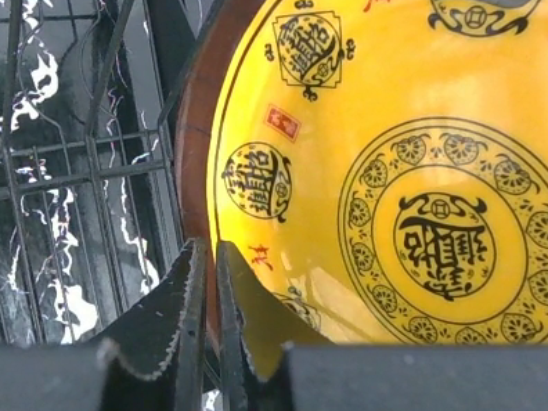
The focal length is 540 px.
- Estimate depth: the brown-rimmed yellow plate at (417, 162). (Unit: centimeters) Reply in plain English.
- About 12 centimetres.
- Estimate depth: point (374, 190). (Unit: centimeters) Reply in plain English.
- About 13 centimetres.
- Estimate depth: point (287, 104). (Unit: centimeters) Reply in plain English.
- About 14 centimetres.
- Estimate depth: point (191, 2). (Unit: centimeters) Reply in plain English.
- About 38 centimetres.
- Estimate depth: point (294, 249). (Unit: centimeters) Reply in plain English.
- About 15 centimetres.
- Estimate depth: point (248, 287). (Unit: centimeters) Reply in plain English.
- About 11 centimetres.
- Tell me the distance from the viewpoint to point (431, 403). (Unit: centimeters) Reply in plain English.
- Roughly 3 centimetres from the viewpoint.
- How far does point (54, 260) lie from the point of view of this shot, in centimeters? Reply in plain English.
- Around 33 centimetres.
